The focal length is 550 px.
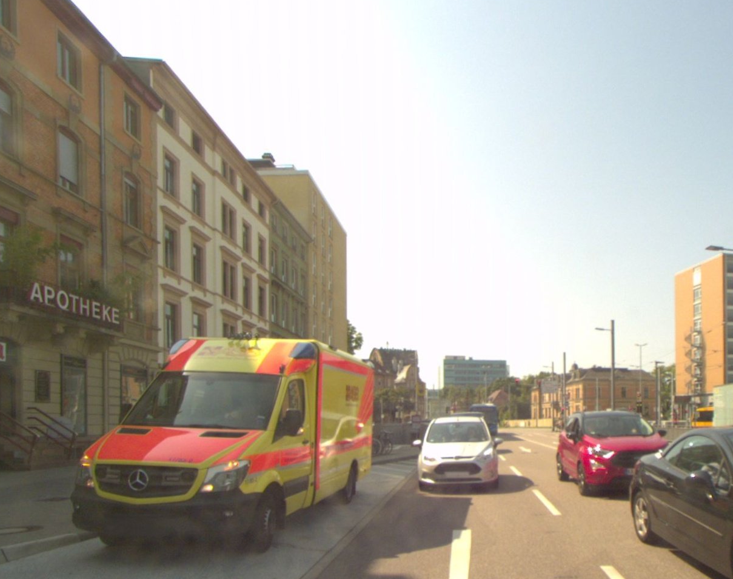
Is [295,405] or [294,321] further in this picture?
[294,321]

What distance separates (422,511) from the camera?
9.32 metres

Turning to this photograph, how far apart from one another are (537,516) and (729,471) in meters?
4.41

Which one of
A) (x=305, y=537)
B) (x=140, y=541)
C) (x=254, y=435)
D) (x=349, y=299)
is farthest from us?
(x=349, y=299)

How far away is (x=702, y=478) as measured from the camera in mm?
4555

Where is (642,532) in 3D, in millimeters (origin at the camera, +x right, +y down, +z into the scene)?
(3070, 2609, 5313)

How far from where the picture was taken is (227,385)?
7.28 meters

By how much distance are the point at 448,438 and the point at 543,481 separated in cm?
266

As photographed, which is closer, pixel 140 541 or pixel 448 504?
pixel 140 541

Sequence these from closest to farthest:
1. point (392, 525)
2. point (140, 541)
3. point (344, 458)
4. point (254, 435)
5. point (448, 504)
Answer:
point (140, 541)
point (254, 435)
point (392, 525)
point (344, 458)
point (448, 504)

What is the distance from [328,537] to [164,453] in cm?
273

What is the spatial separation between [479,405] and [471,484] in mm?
40786

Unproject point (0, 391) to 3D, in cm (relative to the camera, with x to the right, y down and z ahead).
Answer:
(-1066, 321, 1830)

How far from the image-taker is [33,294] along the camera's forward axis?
17694 millimetres

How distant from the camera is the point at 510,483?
12.6 m

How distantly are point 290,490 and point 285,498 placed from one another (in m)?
0.17

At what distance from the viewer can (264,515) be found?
615cm

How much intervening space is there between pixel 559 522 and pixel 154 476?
18.4 ft

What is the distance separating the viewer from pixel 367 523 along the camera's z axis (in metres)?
8.45

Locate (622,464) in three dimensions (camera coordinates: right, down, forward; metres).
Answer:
(4.43, 2.88, 8.57)

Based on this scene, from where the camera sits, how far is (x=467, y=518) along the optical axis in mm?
8405

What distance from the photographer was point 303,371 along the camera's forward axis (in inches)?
301

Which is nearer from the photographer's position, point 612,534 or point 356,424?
point 612,534
